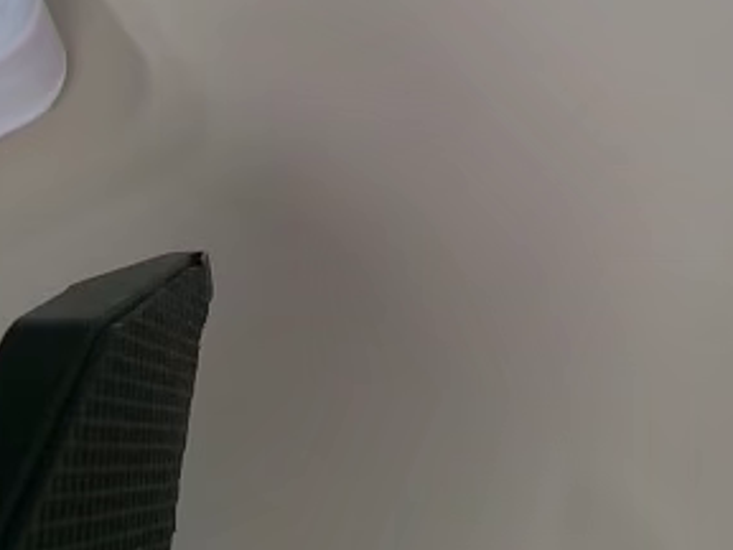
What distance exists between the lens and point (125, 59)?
207mm

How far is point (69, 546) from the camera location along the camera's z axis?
0.223 feet

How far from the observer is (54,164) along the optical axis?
0.647ft

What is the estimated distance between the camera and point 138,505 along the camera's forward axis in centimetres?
8.2

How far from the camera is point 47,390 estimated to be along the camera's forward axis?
0.07 m

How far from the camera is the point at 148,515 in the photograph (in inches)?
3.35

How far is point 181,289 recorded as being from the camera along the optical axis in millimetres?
96

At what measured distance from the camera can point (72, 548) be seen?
68 millimetres

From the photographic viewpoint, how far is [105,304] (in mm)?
80
